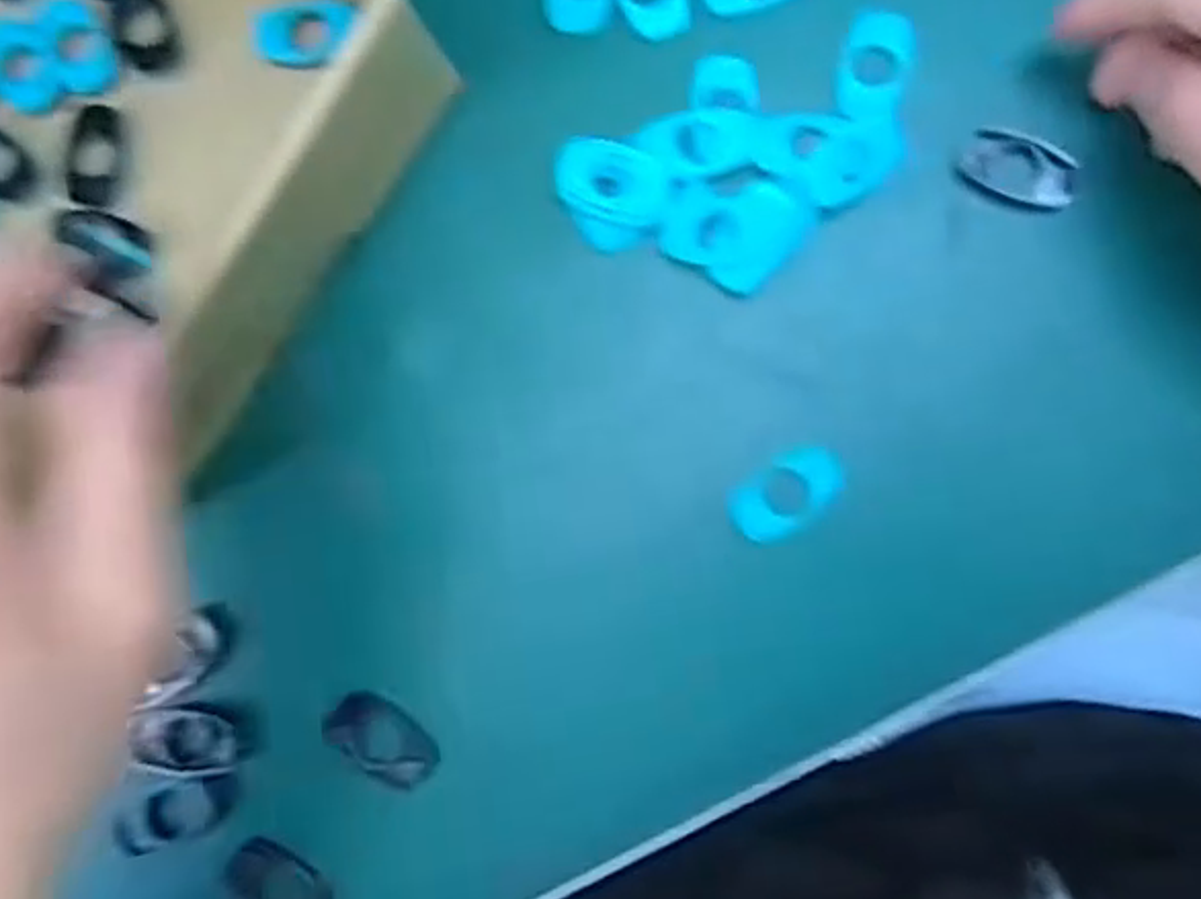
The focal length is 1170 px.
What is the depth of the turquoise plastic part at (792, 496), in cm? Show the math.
Endpoints: (737, 532), (838, 458)
Real span ≈ 3.6 cm
Apparent span = √((838 - 737)² + (532 - 458)²) = 125 px
Depth = focal length × real span / apparent span = 1170 × 3.6 / 125 = 33.7 cm
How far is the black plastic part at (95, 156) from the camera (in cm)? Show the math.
Endpoints: (100, 104), (92, 208)
Real span ≈ 3.2 cm
Apparent span = √((100 - 92)² + (208 - 104)²) = 104 px
Depth = focal length × real span / apparent span = 1170 × 3.2 / 104 = 36.0 cm
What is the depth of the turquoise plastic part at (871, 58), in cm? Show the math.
Endpoints: (875, 11), (875, 116)
Real span ≈ 3.1 cm
Apparent span = 116 - 11 = 105 px
Depth = focal length × real span / apparent span = 1170 × 3.1 / 105 = 34.5 cm
